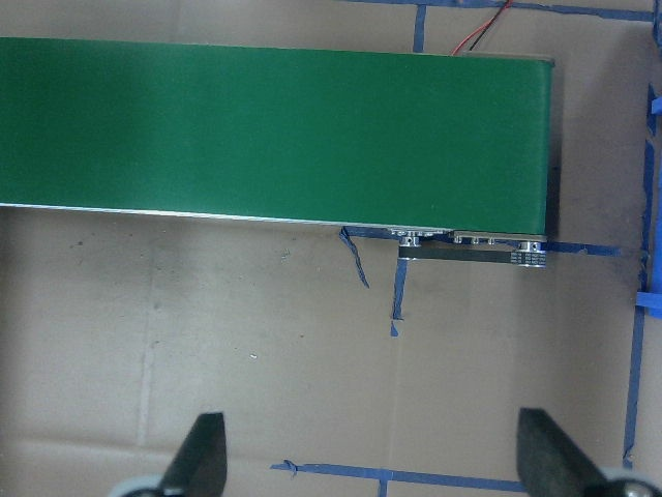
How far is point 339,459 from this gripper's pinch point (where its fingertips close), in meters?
0.354

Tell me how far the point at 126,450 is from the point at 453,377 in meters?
0.339

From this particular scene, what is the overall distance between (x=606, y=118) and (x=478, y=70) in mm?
163

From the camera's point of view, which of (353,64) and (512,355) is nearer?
(353,64)

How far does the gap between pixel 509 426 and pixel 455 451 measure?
2.32 inches

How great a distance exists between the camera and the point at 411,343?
48.0 cm

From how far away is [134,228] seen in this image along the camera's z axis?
493 millimetres

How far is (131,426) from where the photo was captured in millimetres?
488

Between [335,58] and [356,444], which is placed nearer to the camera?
[335,58]

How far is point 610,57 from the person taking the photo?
0.480 metres

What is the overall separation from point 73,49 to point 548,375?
541 millimetres

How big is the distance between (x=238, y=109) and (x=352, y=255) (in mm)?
176

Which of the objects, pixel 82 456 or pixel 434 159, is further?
pixel 82 456

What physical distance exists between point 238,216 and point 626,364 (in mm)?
401

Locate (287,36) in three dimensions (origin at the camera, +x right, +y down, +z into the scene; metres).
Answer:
(-0.047, -0.217, 0.493)

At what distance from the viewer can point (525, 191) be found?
16.19 inches

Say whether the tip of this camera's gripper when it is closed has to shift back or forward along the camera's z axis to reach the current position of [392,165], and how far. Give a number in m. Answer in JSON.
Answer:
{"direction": "forward", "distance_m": 0.256}

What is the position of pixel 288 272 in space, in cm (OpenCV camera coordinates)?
(-4.6, 2.4, 48.6)

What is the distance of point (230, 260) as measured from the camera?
489mm

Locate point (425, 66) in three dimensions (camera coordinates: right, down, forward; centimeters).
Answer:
(8.0, -15.7, 41.6)

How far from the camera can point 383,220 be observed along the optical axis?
41.3cm

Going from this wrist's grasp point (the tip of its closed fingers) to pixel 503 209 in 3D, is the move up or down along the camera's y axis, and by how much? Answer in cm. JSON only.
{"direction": "up", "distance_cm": 9.1}

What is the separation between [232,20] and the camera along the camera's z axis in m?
0.495

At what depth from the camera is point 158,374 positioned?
489 mm

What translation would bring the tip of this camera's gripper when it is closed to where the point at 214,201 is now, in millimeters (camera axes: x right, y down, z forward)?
(-115, -99, 260)
